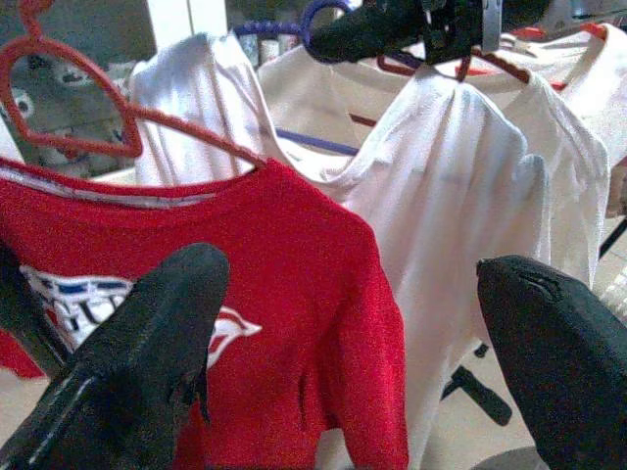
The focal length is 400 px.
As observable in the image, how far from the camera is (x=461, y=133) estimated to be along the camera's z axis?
29.2 centimetres

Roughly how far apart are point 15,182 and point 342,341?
0.796 ft

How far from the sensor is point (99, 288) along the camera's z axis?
0.299 meters

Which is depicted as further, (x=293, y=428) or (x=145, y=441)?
(x=293, y=428)

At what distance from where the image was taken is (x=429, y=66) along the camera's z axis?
260 mm

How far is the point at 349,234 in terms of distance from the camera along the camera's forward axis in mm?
241

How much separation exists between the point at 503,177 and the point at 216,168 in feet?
0.781

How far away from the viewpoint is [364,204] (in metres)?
0.348

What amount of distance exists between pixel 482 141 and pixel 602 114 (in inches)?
8.24

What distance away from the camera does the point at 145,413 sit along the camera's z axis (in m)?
0.062

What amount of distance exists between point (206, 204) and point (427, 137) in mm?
170

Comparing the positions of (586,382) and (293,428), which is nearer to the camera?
(586,382)

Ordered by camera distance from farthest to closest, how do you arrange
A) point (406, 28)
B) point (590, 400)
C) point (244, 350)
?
point (244, 350), point (406, 28), point (590, 400)

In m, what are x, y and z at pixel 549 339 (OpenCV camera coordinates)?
(0.042, 0.019, 0.072)

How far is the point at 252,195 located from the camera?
228mm

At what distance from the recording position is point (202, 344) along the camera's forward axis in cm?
8.5

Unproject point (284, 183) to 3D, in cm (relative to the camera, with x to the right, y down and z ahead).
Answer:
(-1.9, -2.9, 22.1)

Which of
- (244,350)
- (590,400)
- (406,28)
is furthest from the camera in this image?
(244,350)

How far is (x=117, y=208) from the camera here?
246 mm

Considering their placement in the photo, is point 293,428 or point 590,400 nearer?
point 590,400

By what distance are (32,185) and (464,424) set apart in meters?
0.939

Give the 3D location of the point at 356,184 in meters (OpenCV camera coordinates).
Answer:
(0.032, -0.043, 0.333)

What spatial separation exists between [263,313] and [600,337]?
256mm
